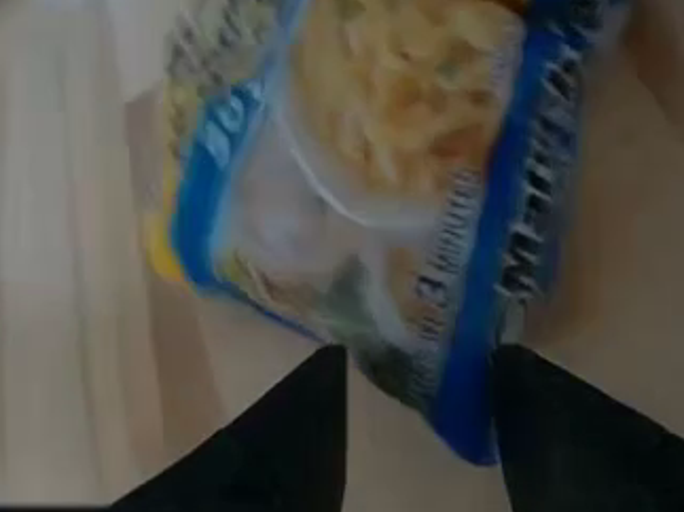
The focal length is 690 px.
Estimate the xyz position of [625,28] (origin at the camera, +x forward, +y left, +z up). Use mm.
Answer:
(139, -59, 47)

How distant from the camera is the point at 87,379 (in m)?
0.198

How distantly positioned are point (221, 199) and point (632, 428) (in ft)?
0.276

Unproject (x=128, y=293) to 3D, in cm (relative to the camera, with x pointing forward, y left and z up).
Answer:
(19.9, 6.1, -1.1)

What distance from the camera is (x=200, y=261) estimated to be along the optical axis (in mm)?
133

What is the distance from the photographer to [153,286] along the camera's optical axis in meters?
0.194

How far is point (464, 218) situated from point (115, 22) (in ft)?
0.593

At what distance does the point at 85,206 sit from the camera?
221mm

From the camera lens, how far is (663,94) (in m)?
0.131

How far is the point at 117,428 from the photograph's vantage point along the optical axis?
0.186 meters

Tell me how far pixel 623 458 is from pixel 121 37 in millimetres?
219

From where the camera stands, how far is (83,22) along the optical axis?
0.825ft

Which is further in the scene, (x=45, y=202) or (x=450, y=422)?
(x=45, y=202)

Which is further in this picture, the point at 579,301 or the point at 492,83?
the point at 579,301

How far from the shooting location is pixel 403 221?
111 mm

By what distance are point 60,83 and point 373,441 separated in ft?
0.590

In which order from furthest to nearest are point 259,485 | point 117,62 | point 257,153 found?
point 117,62 > point 257,153 > point 259,485

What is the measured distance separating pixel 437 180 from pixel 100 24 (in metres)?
0.183

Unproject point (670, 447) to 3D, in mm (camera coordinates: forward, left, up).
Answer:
(69, -34, -20)

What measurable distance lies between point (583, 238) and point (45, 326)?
164mm

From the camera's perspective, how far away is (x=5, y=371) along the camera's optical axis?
0.220m

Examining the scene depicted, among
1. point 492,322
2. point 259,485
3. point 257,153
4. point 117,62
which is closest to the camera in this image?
point 259,485

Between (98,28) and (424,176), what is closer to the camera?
(424,176)
